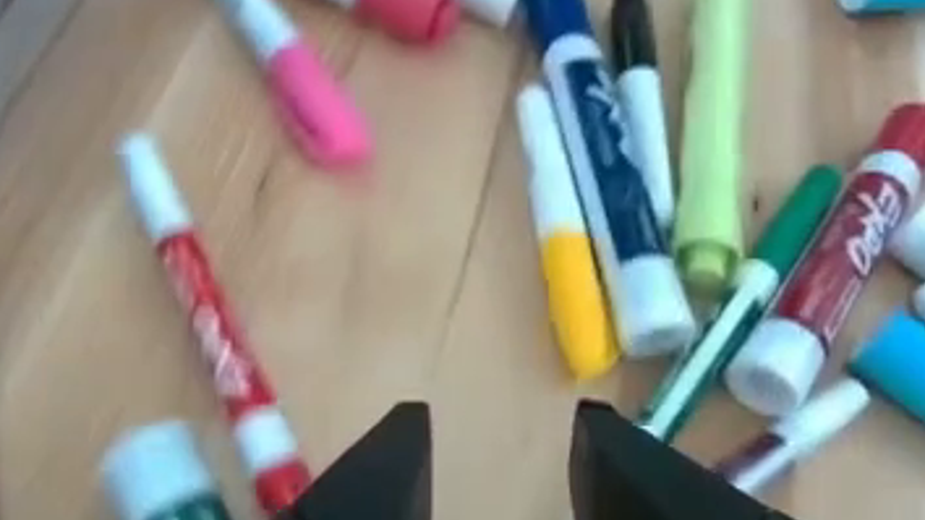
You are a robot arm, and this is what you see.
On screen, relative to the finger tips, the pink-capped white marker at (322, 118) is higher.
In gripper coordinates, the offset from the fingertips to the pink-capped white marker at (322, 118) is 38 mm left, 24 mm up and 123 mm forward.
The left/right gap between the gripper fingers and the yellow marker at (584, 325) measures 26 mm right.
